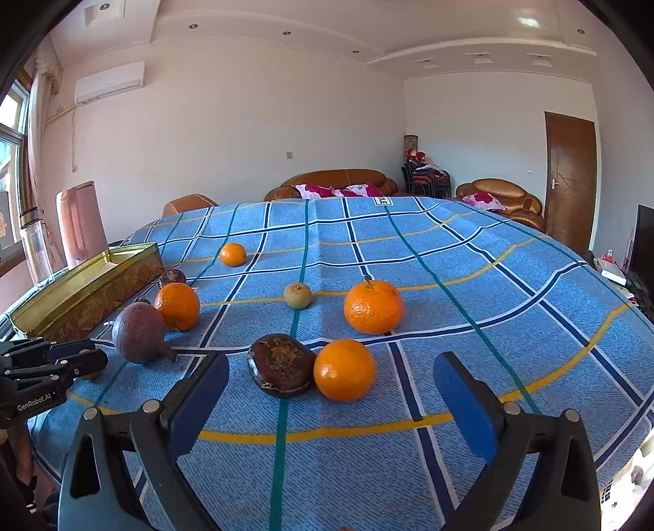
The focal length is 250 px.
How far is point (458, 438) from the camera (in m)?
0.10
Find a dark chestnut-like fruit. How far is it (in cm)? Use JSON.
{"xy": [280, 364], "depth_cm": 13.5}
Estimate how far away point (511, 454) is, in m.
0.04
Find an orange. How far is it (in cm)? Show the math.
Pixel: (345, 370)
Opposite edges: (313, 366), (376, 374)
Span in pixels = √((376 − 313)² + (374 − 366)²) = 64 px
Physical span ≈ 3.5 cm
Distance = focal length × physical span ÷ span in pixels = 250 × 3.5 ÷ 64 = 13.7 cm
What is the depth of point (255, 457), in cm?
10.2
